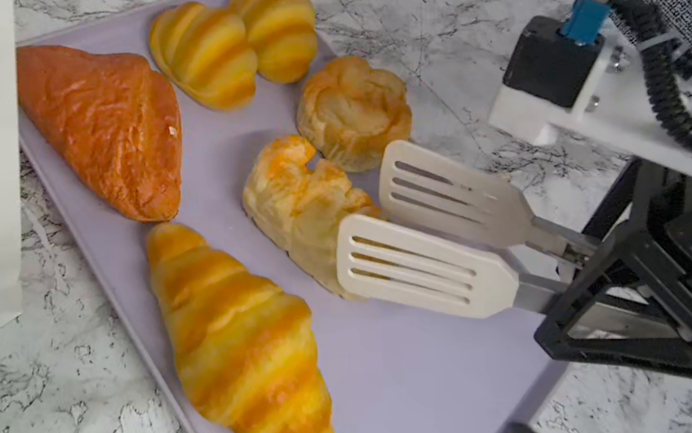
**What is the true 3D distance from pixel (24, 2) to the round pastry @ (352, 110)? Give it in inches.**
10.2

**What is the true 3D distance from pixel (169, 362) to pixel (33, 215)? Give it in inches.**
4.6

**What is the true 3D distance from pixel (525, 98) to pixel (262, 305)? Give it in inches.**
6.3

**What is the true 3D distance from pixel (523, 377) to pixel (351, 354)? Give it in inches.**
5.0

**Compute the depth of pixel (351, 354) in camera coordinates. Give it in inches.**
14.4

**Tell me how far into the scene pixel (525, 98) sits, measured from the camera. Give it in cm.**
27.0

